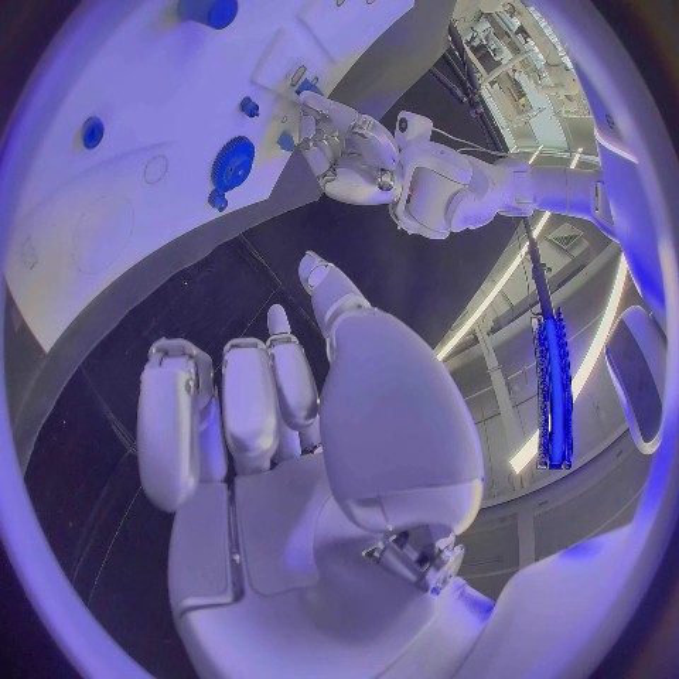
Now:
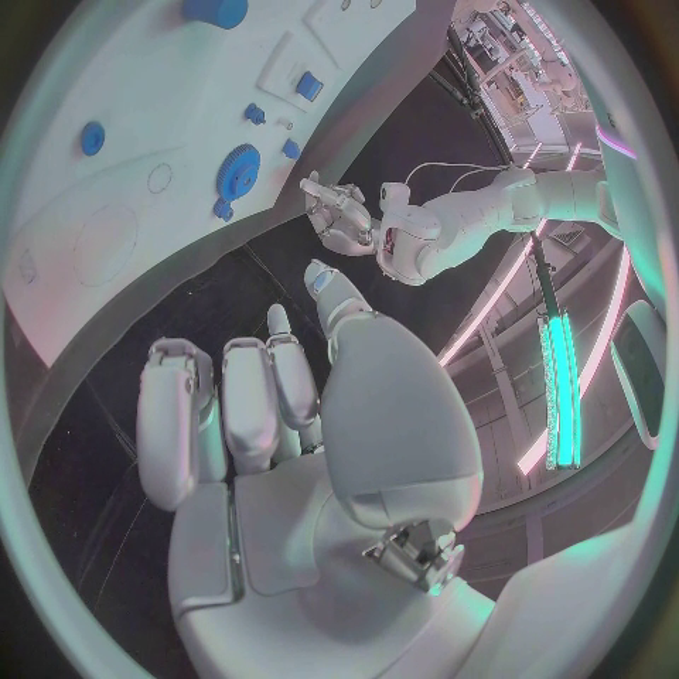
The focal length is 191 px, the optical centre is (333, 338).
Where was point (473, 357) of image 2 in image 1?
[467, 355]
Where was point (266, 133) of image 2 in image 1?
[260, 126]
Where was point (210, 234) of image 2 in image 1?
[204, 224]
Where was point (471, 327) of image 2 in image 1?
[467, 325]
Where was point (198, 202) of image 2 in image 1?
[193, 193]
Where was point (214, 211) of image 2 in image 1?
[208, 201]
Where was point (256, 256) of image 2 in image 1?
[251, 247]
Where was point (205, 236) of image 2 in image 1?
[200, 226]
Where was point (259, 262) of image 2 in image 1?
[255, 253]
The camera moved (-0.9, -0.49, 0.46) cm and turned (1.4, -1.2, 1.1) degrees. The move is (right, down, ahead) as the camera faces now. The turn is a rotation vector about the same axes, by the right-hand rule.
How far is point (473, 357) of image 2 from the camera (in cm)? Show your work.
Same point in image 1: (467, 355)
Lens distortion: too large to triangulate
Estimated depth ≈ 256.8 cm
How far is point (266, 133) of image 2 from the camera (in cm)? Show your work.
Same point in image 1: (260, 126)
Lens distortion: too large to triangulate
Estimated depth ≈ 17.5 cm
